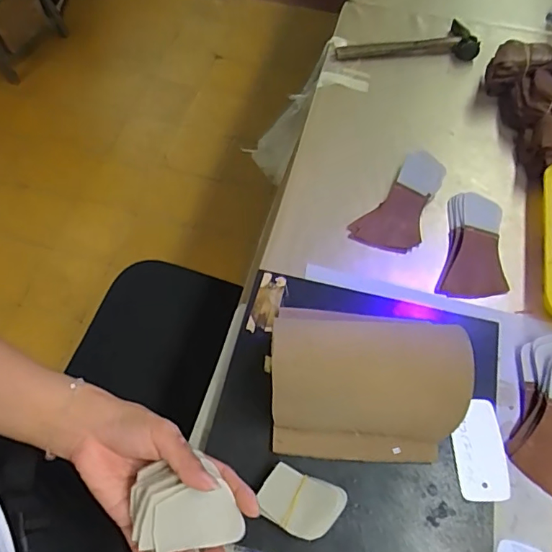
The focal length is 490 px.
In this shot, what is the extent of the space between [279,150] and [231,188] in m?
0.640

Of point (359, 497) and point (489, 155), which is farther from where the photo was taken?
point (489, 155)

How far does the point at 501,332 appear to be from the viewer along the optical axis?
0.597m

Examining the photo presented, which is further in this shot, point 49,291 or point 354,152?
point 49,291

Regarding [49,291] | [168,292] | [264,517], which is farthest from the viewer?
[49,291]

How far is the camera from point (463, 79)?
0.838m

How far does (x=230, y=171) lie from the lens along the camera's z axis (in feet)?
5.320

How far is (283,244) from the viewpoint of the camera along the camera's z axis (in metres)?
0.665

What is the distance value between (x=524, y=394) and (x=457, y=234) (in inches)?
8.78

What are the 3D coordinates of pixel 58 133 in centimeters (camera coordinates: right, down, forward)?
(-80.2, -52.5, 180.8)

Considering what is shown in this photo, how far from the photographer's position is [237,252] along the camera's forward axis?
1536mm

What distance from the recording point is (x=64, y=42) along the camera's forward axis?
192.7cm

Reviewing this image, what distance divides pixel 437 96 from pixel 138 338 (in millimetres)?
707

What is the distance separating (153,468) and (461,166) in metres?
0.608

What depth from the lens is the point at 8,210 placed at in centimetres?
156.6

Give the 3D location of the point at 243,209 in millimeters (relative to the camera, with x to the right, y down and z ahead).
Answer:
(-100, -207, 1523)

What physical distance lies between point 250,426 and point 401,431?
16.0cm

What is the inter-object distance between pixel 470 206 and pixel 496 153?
0.428 ft

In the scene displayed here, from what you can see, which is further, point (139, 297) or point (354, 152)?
point (139, 297)

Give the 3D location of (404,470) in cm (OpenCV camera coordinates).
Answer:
(13.6, 20.5, 51.8)

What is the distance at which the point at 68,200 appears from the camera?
1630mm

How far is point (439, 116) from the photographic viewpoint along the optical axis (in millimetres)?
787

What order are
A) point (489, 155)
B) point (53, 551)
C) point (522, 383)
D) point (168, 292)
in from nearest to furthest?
point (53, 551) < point (522, 383) < point (489, 155) < point (168, 292)
